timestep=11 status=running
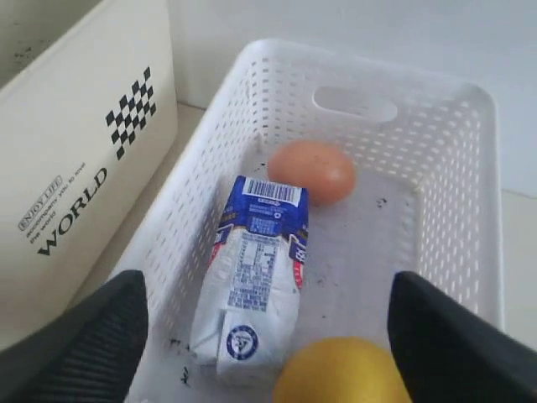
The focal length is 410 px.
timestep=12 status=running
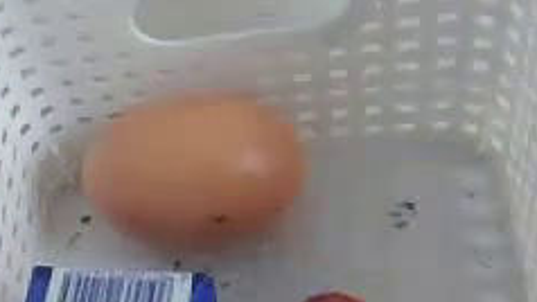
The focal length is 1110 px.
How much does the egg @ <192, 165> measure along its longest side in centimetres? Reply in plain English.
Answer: That's around 5.9 cm.
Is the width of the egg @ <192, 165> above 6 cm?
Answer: no
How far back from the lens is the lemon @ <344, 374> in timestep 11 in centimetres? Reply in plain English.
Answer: I'd say 17.5 cm.
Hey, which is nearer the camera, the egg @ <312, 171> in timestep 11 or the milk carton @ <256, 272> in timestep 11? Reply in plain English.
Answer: Closer: the milk carton
